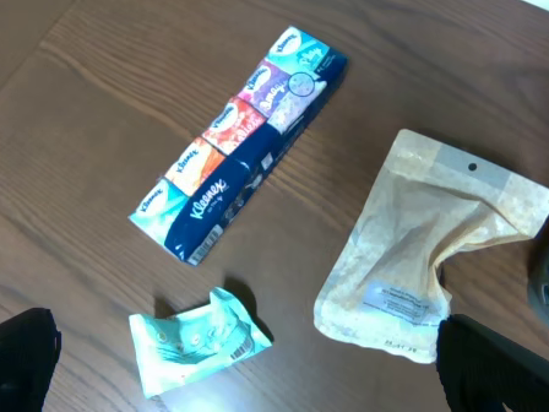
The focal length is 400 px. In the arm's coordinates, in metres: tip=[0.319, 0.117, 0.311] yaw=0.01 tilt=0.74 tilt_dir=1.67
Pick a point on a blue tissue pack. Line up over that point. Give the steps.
Blue tissue pack: at (250, 135)
Going straight down, the gripper lands at: (268, 312)
Offset right in the picture ≈ -0.016 m
Offset up in the picture ≈ 0.167 m
Picture right, in the arm's axes = (cos(yaw), sin(yaw)) = (cos(0.01), sin(0.01)) = (1.000, 0.010)
Picture up, in the arm's axes = (-sin(yaw), cos(yaw)) = (-0.010, 1.000)
Move = offset right · picture right + offset up · picture up = -0.016 · (1.000, 0.010) + 0.167 · (-0.010, 1.000) = (-0.018, 0.167) m
New position = tip + move = (0.319, 0.117) + (-0.018, 0.167) = (0.301, 0.284) m
Length of the move = √((-0.018)² + 0.167²) = 0.168 m
Already lined up (within 0.02 m)? 0.168 ≥ 0.02, so no
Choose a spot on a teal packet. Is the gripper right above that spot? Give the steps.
Teal packet: at (190, 343)
Going straight down, the gripper lands at: (268, 312)
Offset right in the picture ≈ -0.074 m
Offset up in the picture ≈ -0.029 m
Picture right, in the arm's axes = (cos(yaw), sin(yaw)) = (cos(0.01), sin(0.01)) = (1.000, 0.010)
Picture up, in the arm's axes = (-sin(yaw), cos(yaw)) = (-0.010, 1.000)
Move = offset right · picture right + offset up · picture up = -0.074 · (1.000, 0.010) + (-0.029) · (-0.010, 1.000) = (-0.074, -0.030) m
New position = tip + move = (0.319, 0.117) + (-0.074, -0.030) = (0.245, 0.087) m
Length of the move = √((-0.074)² + (-0.030)²) = 0.080 m
Lined up (within 0.02 m)? 0.080 ≥ 0.02, so no
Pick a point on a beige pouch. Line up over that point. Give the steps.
Beige pouch: at (449, 204)
Going straight down, the gripper lands at: (268, 312)
Offset right in the picture ≈ 0.173 m
Offset up in the picture ≈ 0.101 m
Picture right, in the arm's axes = (cos(yaw), sin(yaw)) = (cos(0.01), sin(0.01)) = (1.000, 0.010)
Picture up, in the arm's axes = (-sin(yaw), cos(yaw)) = (-0.010, 1.000)
Move = offset right · picture right + offset up · picture up = 0.173 · (1.000, 0.010) + 0.101 · (-0.010, 1.000) = (0.172, 0.103) m
New position = tip + move = (0.319, 0.117) + (0.172, 0.103) = (0.491, 0.220) m
Length of the move = √(0.172² + 0.103²) = 0.200 m
Already lined up (within 0.02 m)? 0.200 ≥ 0.02, so no
